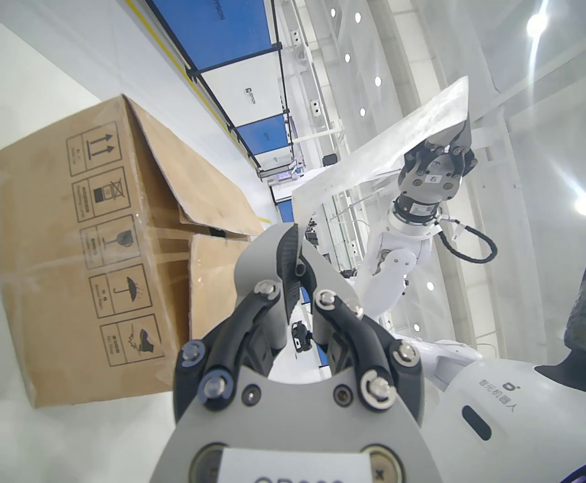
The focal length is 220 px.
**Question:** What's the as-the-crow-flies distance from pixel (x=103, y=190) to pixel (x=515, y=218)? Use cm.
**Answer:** Close to 575.8 centimetres.

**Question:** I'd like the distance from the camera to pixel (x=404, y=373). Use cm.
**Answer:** 6.4 centimetres, roughly.

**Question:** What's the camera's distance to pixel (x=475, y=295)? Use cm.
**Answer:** I'd say 483.3 centimetres.

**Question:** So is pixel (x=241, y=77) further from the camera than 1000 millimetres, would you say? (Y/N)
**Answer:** Y.

